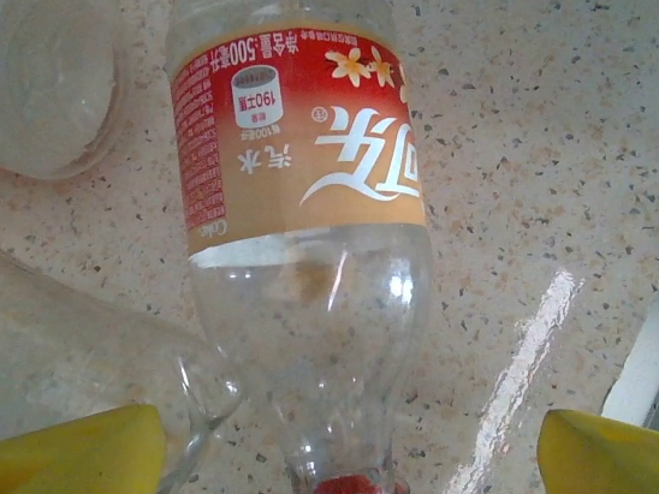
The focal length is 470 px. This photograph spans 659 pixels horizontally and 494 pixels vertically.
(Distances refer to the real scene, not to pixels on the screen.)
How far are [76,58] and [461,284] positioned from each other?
0.485ft

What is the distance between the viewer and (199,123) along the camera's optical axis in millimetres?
104

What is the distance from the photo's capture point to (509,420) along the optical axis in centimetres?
14.6

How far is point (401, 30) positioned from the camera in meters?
0.165

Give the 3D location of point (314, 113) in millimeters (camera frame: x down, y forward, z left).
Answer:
(-27, 98, 3)

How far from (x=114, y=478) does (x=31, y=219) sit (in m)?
0.118

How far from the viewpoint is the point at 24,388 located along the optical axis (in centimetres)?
15.5

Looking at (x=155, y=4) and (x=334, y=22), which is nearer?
(x=334, y=22)

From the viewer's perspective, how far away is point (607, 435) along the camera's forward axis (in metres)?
0.074

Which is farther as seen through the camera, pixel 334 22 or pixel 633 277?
pixel 633 277

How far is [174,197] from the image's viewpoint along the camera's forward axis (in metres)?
0.161

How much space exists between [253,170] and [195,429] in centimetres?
9.6

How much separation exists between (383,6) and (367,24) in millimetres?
68

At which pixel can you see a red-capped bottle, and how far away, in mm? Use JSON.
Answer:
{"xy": [301, 214], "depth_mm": 95}

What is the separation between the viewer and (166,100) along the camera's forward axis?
6.51 inches

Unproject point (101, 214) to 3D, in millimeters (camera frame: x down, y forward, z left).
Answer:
(-11, 161, 77)

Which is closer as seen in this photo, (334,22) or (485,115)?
(334,22)

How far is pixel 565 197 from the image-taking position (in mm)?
155
